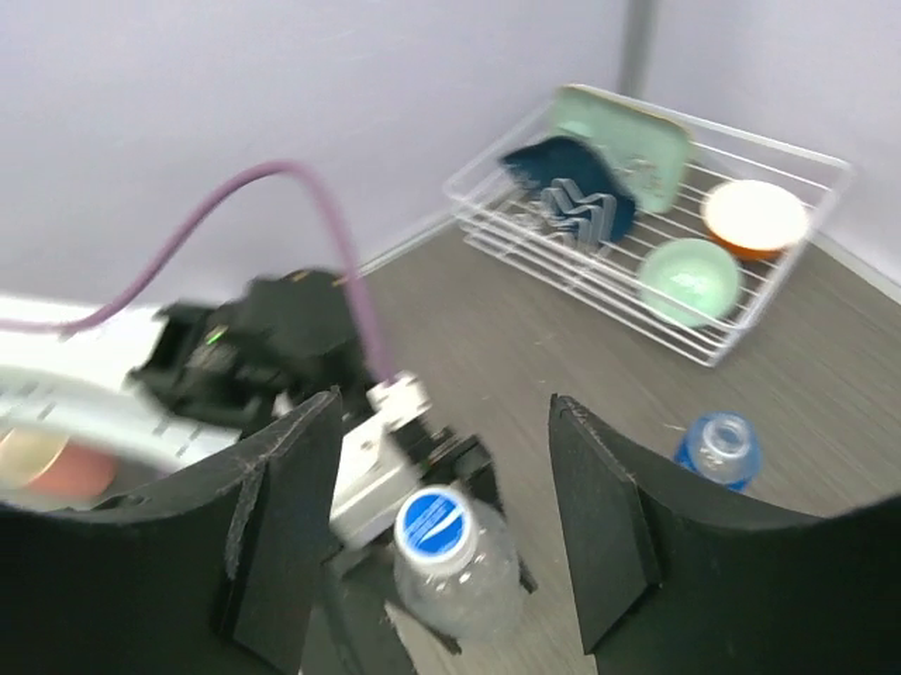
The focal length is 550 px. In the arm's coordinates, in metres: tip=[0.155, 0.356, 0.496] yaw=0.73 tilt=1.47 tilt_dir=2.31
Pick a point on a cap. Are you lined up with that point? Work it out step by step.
Cap: pixel (434, 522)
Spot straight below the gripper: (484, 526)
Offset right in the picture: about -0.016 m
Offset up in the picture: about -0.009 m
Picture right, in the arm's axes = (cos(yaw), sin(yaw)) = (cos(0.73), sin(0.73)) = (0.745, 0.667)
Picture up, in the arm's axes = (-sin(yaw), cos(yaw)) = (-0.667, 0.745)
Move = offset right * picture right + offset up * picture up = -0.016 * (0.745, 0.667) + (-0.009) * (-0.667, 0.745) = (-0.006, -0.017) m
New position = tip + move = (0.155, 0.356) + (-0.006, -0.017) = (0.149, 0.339) m
Distance to move = sqrt((-0.006)^2 + (-0.017)^2) = 0.018 m
Lined up (within 0.02 m)? 0.018 < 0.02, so yes
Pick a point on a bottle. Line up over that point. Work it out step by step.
Bottle: pixel (454, 577)
Spot straight below the gripper: (484, 526)
Offset right in the picture: about -0.012 m
Offset up in the picture: about -0.025 m
Picture right, in the arm's axes = (cos(yaw), sin(yaw)) = (cos(0.73), sin(0.73)) = (0.745, 0.667)
Picture up, in the arm's axes = (-sin(yaw), cos(yaw)) = (-0.667, 0.745)
Move = offset right * picture right + offset up * picture up = -0.012 * (0.745, 0.667) + (-0.025) * (-0.667, 0.745) = (0.008, -0.027) m
New position = tip + move = (0.155, 0.356) + (0.008, -0.027) = (0.163, 0.329) m
Distance to move = sqrt(0.008^2 + (-0.027)^2) = 0.028 m
Already lined up (within 0.02 m)? 0.028 >= 0.02, so no
